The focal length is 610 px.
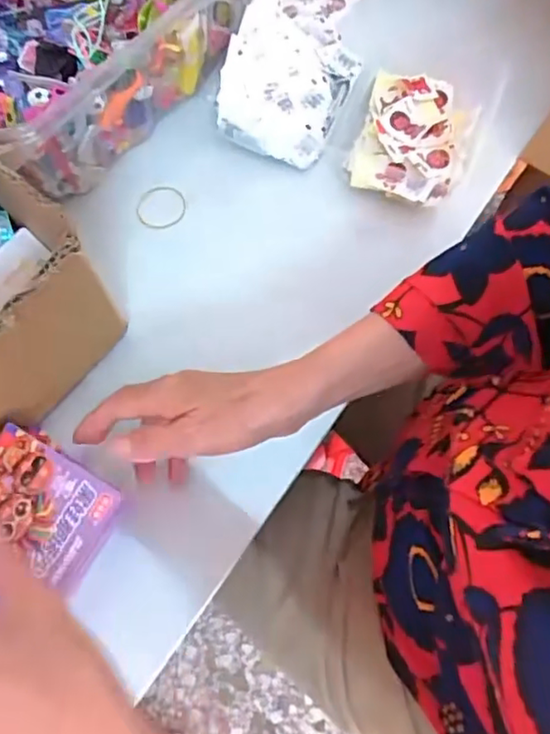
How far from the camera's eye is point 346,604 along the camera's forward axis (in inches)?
19.48

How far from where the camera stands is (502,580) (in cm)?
27.7

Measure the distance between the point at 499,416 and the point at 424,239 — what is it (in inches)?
8.06

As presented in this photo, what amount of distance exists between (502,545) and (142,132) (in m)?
0.427

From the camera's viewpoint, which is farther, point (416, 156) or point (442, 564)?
point (416, 156)

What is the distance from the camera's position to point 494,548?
0.965 feet

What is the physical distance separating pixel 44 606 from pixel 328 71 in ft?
1.594

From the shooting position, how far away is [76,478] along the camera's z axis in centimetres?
37.6

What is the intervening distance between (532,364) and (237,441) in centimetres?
18.9

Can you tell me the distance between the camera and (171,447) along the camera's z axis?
0.371 metres

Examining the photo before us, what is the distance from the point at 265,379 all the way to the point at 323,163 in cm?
25.0

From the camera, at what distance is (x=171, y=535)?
44.0 cm

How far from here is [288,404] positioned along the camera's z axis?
0.365 meters

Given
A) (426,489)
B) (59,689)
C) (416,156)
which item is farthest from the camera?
(416,156)

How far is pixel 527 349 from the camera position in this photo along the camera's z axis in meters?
0.389

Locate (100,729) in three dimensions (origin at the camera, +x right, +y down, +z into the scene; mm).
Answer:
(-72, 144, 263)

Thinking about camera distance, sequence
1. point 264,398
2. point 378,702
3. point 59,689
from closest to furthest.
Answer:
1. point 59,689
2. point 264,398
3. point 378,702

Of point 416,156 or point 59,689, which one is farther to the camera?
point 416,156

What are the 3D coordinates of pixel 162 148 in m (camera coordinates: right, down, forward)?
(-0.102, -0.200, 0.525)

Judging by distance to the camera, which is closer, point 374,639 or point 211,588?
point 211,588

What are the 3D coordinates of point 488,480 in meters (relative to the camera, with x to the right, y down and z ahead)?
(0.107, 0.055, 0.331)

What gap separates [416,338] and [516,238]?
8.5 centimetres

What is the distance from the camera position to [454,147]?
524 millimetres
